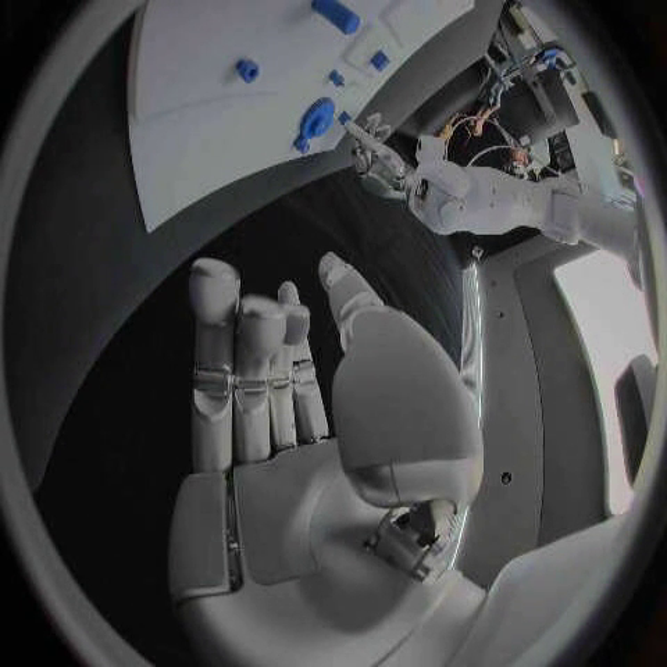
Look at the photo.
From the camera's viewpoint, the closer of the surface at (395,299) and the surface at (489,286) is the surface at (395,299).
The nearer to the camera, of the surface at (367,206) and the surface at (417,289), is the surface at (367,206).
Subtracting the depth of the surface at (353,245) from that of the surface at (400,299) gives 20.4 centimeters.
Looking through the camera, the surface at (356,196) is about 113.5 centimeters away.
The segment joining the surface at (417,289) and the surface at (353,245) has a length of 70.4 centimeters.
